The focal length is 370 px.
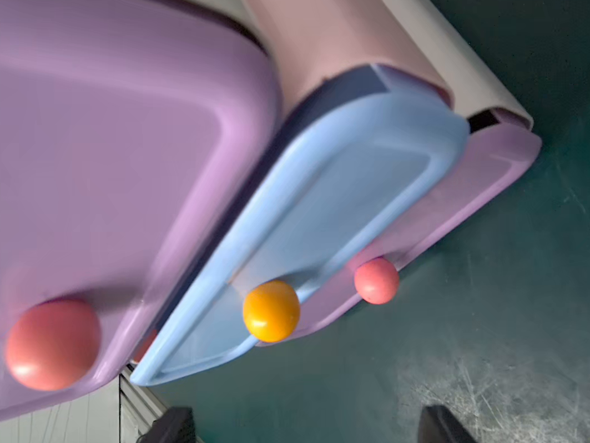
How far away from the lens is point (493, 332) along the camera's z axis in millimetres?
199

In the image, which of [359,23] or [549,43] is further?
[549,43]

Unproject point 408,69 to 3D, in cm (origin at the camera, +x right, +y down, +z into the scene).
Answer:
(2.9, -3.6, 9.6)

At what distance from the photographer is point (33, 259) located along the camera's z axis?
85 mm

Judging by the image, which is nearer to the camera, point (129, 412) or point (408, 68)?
point (408, 68)

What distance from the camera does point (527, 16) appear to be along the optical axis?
0.626ft

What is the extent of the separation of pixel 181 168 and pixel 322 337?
0.236 m

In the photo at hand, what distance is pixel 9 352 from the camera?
96 mm

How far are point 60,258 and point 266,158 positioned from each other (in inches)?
2.18

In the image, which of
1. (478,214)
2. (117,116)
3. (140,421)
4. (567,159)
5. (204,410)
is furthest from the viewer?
(140,421)

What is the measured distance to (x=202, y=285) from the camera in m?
0.128

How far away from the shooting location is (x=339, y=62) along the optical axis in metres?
0.089

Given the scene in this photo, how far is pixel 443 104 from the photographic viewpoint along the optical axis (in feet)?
0.343

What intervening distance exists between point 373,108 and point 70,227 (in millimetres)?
73

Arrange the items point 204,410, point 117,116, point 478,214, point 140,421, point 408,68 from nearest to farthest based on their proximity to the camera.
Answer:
point 117,116
point 408,68
point 478,214
point 204,410
point 140,421

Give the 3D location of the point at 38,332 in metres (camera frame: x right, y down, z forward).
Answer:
(-0.068, 0.027, 0.096)

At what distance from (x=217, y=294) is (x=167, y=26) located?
0.093m

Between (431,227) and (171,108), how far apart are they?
160 mm

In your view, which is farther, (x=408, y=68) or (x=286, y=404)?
(x=286, y=404)

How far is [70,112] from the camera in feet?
0.200

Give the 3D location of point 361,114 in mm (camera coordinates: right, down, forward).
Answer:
(15, -23, 87)

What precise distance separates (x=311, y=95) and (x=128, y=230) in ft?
0.175

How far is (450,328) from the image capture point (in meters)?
0.216
